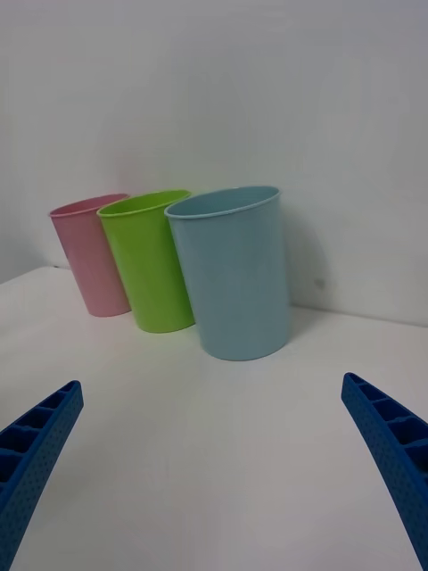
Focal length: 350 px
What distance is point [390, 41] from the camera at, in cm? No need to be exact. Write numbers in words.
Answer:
forty centimetres
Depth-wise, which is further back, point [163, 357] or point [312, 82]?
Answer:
point [163, 357]
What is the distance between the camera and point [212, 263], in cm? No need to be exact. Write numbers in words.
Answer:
forty-five centimetres
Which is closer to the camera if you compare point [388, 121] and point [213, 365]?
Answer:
point [388, 121]
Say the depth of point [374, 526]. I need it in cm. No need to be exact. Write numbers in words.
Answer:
twenty-eight centimetres
